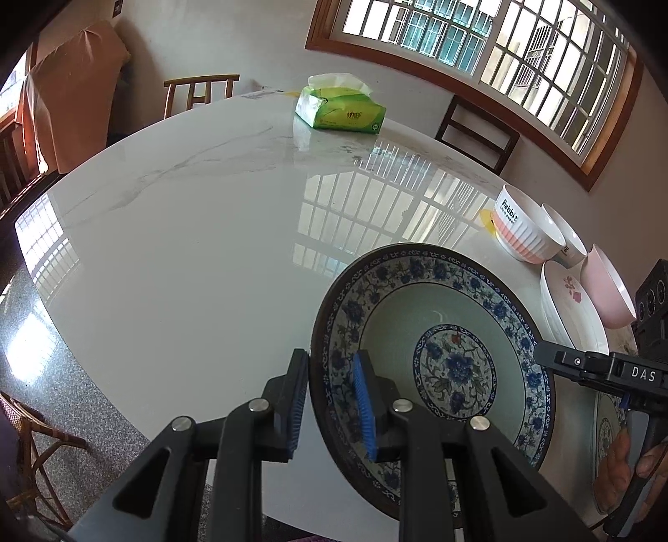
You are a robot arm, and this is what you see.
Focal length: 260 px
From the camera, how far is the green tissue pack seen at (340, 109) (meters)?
approximately 0.343 meters

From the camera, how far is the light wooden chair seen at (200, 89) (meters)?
approximately 0.929 meters

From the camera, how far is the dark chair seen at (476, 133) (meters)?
approximately 0.826 meters

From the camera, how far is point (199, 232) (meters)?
approximately 0.182 meters

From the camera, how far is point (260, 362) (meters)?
approximately 0.136 meters

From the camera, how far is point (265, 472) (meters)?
approximately 0.100 meters

